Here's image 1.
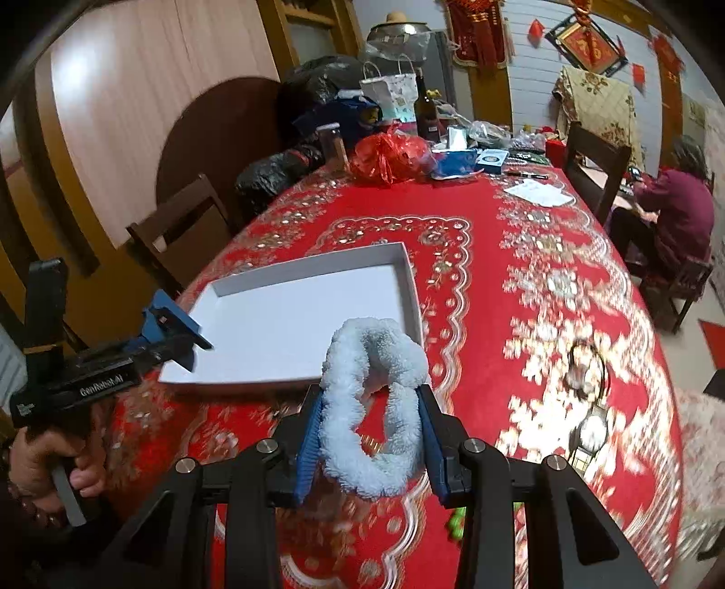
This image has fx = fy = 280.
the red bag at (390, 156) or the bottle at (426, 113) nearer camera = the red bag
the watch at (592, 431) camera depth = 171 mm
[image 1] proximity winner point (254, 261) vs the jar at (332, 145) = point (254, 261)
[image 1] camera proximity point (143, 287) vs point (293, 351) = point (293, 351)
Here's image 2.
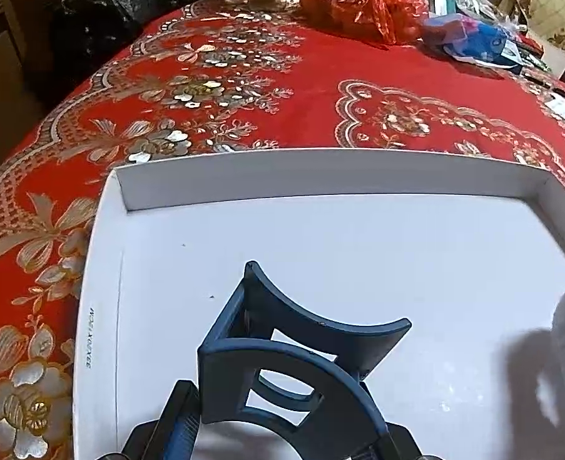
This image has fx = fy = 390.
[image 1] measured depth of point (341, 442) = 98 mm
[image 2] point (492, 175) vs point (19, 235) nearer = point (19, 235)
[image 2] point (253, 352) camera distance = 81 mm
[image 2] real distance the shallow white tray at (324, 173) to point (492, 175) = 141 mm
